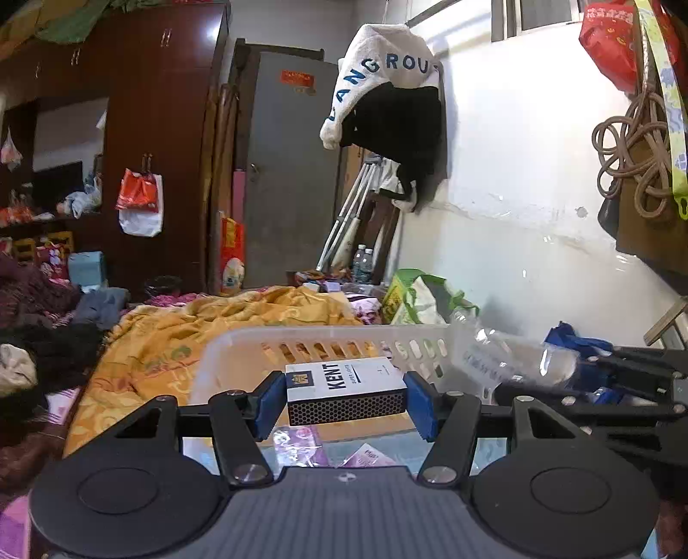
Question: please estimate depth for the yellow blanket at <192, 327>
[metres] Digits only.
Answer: 0.994

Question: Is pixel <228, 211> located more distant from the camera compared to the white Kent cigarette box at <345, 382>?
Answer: yep

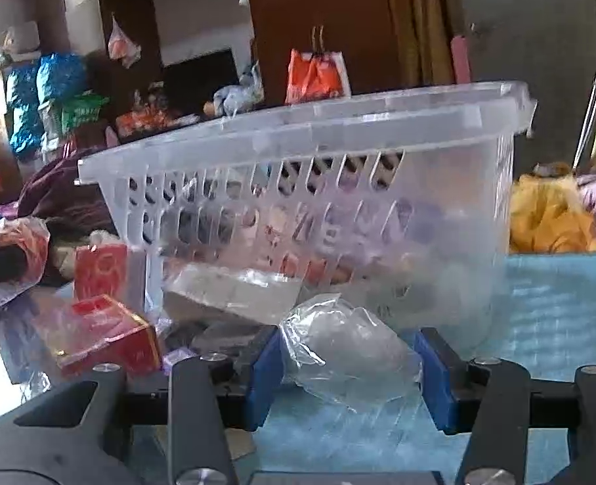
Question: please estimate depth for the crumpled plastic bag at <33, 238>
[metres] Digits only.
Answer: 0.244

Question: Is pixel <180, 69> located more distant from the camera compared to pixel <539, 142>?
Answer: yep

